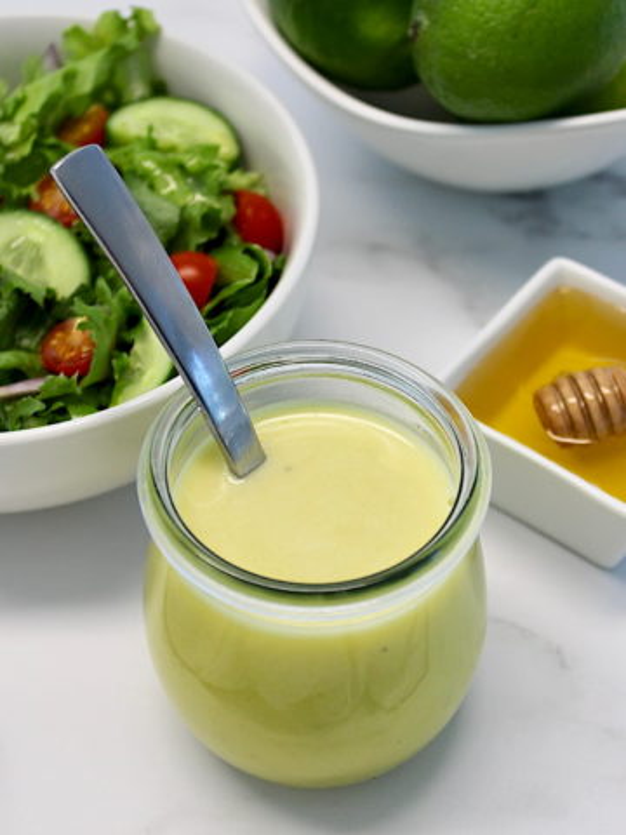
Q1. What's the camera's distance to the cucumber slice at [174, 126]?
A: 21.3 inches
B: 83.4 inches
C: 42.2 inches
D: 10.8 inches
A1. A

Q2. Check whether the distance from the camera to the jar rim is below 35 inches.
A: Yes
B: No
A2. A

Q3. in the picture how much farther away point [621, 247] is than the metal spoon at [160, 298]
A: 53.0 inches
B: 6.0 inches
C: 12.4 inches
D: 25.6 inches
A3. B

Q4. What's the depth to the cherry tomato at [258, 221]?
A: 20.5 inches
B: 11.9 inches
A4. A

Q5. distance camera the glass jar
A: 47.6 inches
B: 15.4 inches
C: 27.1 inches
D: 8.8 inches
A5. B

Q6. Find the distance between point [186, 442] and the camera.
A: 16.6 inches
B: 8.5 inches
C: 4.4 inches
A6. A

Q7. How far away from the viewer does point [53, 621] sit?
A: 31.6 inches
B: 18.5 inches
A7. B

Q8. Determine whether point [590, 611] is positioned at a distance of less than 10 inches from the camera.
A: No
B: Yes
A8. A

